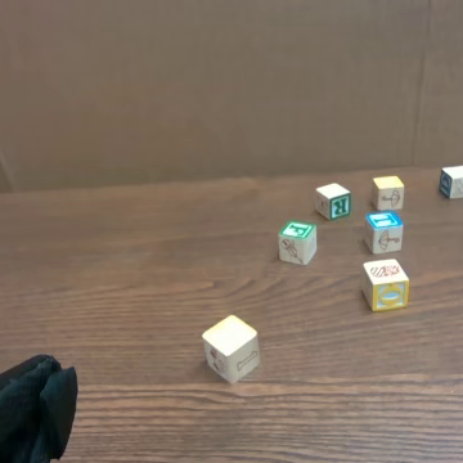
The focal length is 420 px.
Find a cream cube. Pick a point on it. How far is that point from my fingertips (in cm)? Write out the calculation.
Where the fingertips would meet: pixel (263, 381), depth ≈ 9.5 cm
Cream cube: pixel (230, 338), depth ≈ 29.7 cm
Ahead = object depth - fingertip depth = 29.7 - 9.5 = 20.2 cm
Right of the fingertips ≈ -2.5 cm
Down from the fingertips ≈ 4.1 cm
Total distance = √(ahead² + right² + down²) = √(20.2² + (-2.5)² + 4.1²) = 20.8 cm
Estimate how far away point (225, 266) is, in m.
0.429
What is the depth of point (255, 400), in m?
0.288
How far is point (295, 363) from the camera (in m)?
0.313
